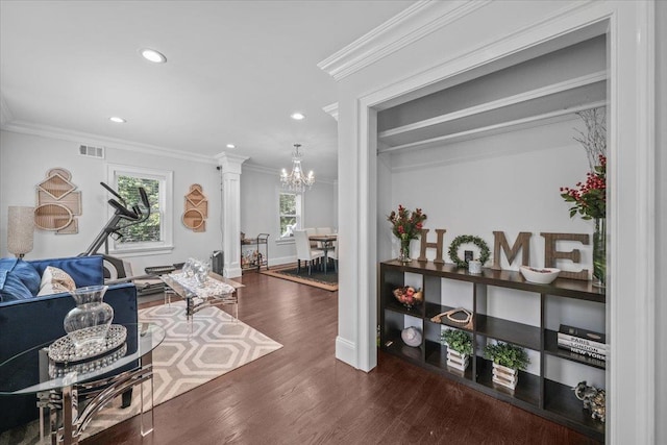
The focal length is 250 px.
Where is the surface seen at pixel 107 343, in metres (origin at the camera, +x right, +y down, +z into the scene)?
(-1.25, 0.67, 1.41)

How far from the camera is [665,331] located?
3.33ft

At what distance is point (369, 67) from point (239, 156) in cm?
403

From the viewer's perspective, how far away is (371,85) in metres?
2.01

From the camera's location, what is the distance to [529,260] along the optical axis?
1.91 meters

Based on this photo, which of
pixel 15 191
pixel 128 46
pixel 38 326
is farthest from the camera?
pixel 15 191

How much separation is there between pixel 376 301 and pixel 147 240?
4.59 metres

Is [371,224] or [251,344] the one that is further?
[251,344]

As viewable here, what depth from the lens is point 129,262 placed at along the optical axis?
4.34 meters

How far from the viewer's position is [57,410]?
4.29 feet

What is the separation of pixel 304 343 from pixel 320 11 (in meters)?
2.76

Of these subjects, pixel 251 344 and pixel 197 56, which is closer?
pixel 197 56

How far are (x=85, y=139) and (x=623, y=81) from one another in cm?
595

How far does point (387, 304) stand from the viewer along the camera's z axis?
7.79ft

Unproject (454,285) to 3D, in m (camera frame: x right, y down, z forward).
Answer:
(1.08, 0.56, 2.26)

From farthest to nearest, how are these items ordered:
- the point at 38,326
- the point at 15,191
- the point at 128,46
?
the point at 15,191
the point at 128,46
the point at 38,326

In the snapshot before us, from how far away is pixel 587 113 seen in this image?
5.48ft

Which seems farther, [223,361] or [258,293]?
[258,293]

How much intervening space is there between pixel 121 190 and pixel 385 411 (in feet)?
17.1

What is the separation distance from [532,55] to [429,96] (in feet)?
3.02

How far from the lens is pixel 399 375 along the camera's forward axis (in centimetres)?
204

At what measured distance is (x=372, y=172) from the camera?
2.10 metres

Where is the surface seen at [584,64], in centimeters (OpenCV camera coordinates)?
(156, -99, 158)
